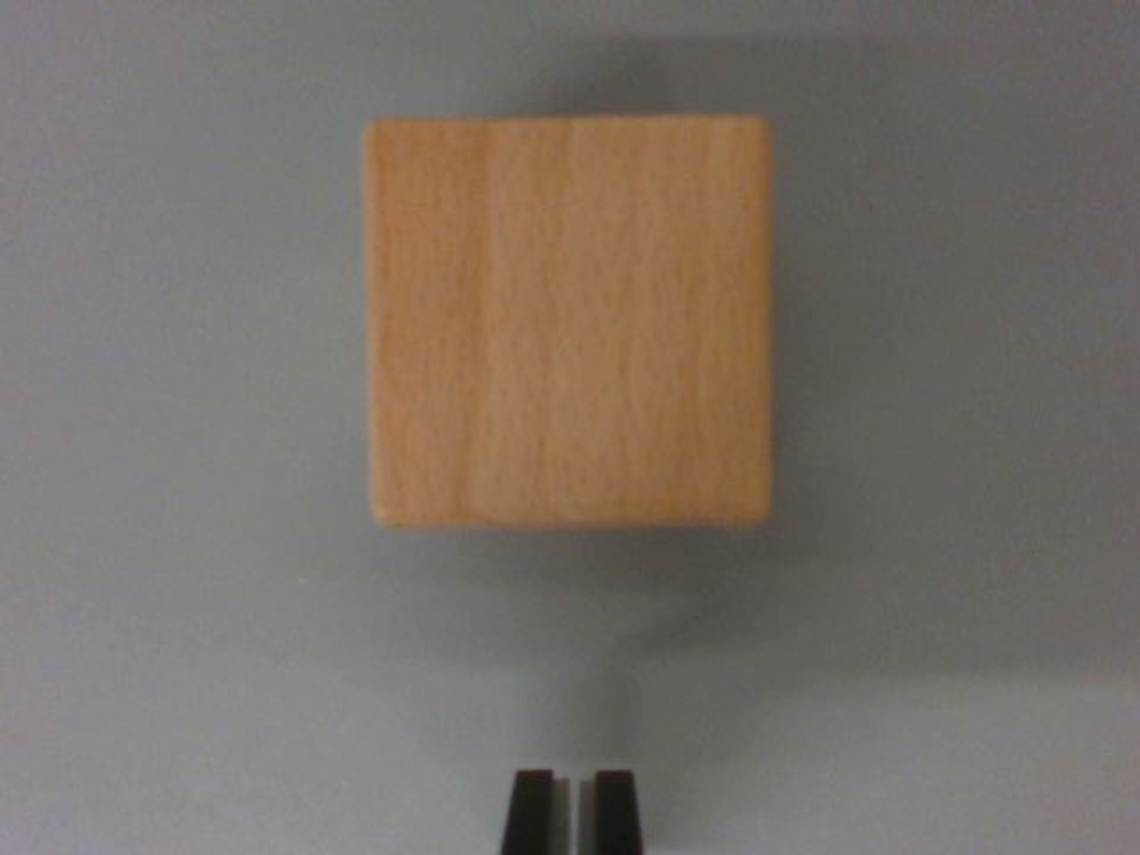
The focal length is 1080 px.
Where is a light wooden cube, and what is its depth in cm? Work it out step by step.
Pixel: (572, 276)
Edge pixels: (567, 117), (572, 523)
Size in the image = sqrt((572 - 567)^2 + (523 - 117)^2) = 406 px
Real size ≈ 4.3 cm
Depth = focal length * real size / size in the image = 1080 * 4.3 / 406 = 11.4 cm
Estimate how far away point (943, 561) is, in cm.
16.2
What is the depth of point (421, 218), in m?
0.117
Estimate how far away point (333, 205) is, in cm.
16.0
